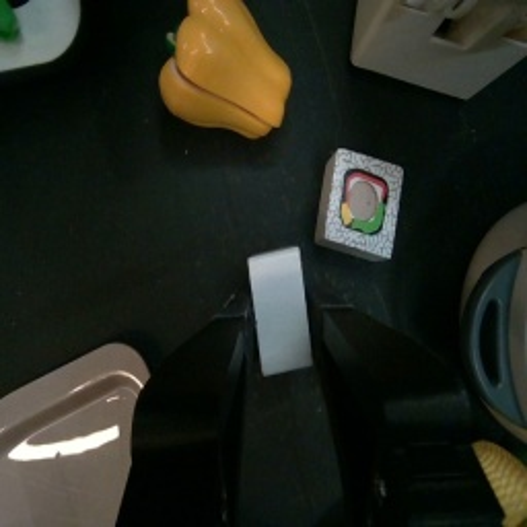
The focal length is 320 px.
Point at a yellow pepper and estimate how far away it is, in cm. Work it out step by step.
Position in the image: (227, 68)
Edges: (175, 52), (291, 81)
Apparent span = sqrt((291 - 175)**2 + (81 - 52)**2) = 120 px
Real span ~ 5.8 cm
Depth = focal length * real span / apparent span = 320 * 5.8 / 120 = 15.5 cm
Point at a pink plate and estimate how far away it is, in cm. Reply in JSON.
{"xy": [62, 423], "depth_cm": 16.7}
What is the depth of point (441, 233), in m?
0.19
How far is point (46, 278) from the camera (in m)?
0.17
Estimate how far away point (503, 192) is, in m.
0.20
